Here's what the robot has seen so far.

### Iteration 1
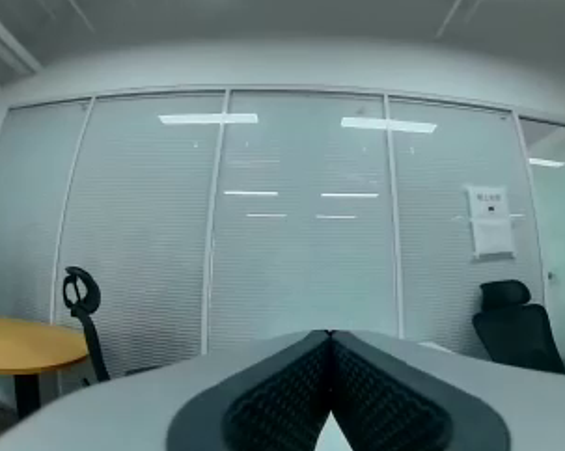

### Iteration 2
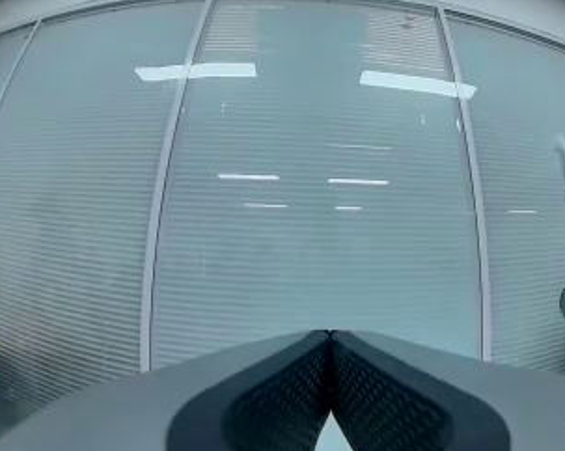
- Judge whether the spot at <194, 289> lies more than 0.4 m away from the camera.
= yes
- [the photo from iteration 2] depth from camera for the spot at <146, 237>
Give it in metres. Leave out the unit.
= 0.95
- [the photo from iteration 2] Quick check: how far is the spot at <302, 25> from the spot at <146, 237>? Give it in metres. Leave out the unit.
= 1.04
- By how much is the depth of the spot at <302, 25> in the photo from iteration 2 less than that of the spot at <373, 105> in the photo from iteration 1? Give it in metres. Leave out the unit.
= 0.73
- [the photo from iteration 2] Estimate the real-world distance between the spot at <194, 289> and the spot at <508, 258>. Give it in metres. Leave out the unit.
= 1.08
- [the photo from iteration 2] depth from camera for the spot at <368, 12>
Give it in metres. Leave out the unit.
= 1.01
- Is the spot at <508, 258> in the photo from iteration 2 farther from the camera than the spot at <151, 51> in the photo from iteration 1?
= no
